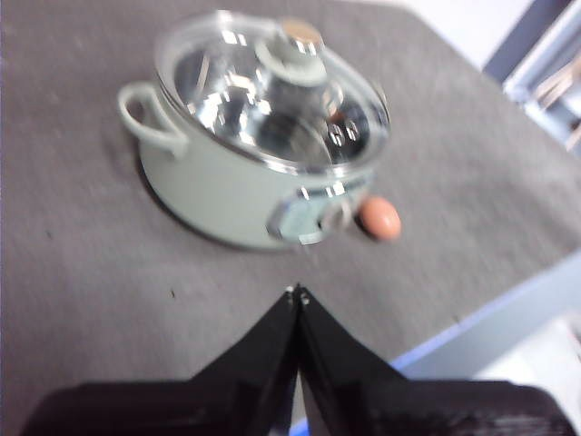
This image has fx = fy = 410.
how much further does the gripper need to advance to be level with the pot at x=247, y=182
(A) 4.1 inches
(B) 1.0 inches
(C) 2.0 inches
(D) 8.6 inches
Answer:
(D) 8.6 inches
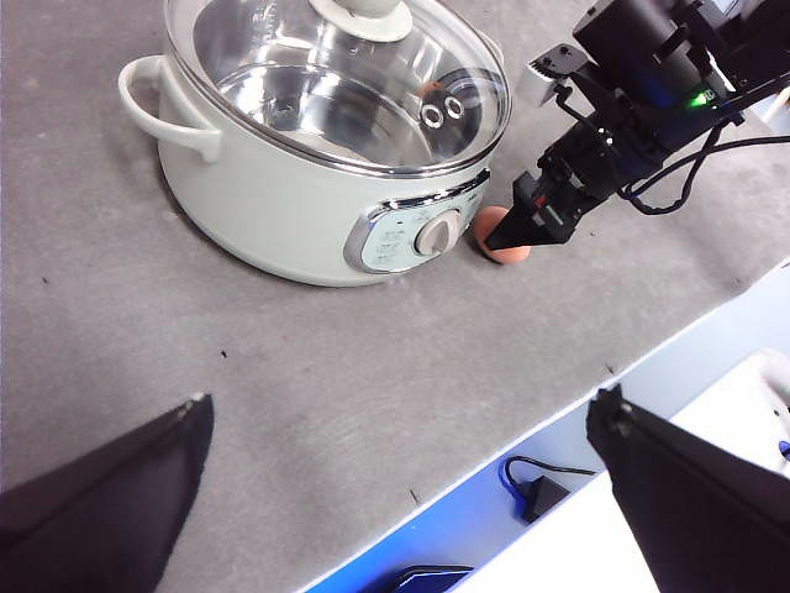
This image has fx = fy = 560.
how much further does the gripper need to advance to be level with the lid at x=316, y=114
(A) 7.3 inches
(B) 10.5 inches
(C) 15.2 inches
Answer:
(C) 15.2 inches
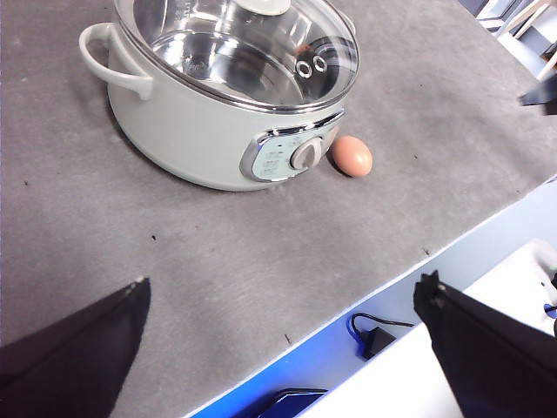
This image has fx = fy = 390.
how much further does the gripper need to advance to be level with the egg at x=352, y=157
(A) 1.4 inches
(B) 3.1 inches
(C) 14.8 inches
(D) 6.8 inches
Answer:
(C) 14.8 inches
